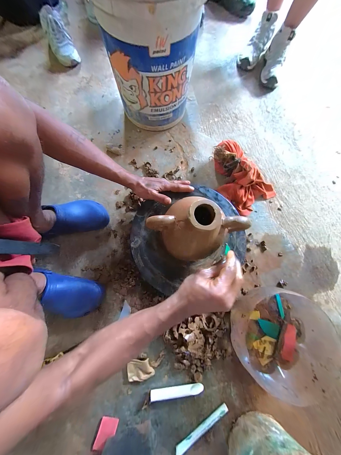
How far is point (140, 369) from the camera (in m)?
0.441
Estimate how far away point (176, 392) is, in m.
0.426
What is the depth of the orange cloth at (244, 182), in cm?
57.0
